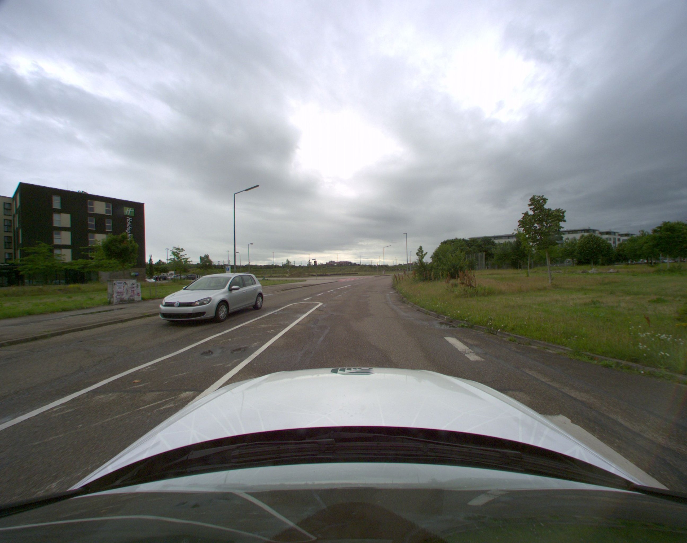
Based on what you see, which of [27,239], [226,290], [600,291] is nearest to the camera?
[226,290]

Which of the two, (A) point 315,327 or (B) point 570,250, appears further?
(B) point 570,250

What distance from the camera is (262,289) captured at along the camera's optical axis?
10.6 m

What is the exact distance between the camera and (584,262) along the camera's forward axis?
249ft

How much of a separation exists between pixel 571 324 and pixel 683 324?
63.1 inches

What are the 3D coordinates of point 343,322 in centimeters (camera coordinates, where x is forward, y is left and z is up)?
(737, 14, -147)

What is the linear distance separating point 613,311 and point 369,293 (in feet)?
37.8

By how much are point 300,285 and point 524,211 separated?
734 inches

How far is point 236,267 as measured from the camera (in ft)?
74.2

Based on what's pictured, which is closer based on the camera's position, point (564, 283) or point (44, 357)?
point (44, 357)

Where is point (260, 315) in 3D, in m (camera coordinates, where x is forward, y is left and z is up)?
(8.56, 2.93, -1.50)

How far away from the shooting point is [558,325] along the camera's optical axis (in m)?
5.81

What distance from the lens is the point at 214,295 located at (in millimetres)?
8012

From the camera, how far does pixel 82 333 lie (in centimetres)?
624

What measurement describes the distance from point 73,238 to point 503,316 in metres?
64.8

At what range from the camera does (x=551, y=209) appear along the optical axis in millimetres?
16121

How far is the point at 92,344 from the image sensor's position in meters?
5.29

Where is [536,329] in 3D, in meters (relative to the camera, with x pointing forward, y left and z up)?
(5.45, -4.00, -1.25)

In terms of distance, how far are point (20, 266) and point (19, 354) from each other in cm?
5925

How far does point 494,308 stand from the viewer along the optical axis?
8.21 m

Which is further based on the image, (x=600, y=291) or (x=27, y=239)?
(x=27, y=239)

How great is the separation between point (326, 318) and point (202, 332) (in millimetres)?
3332

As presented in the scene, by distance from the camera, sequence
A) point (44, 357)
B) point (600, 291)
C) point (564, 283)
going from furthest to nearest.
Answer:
point (564, 283)
point (600, 291)
point (44, 357)
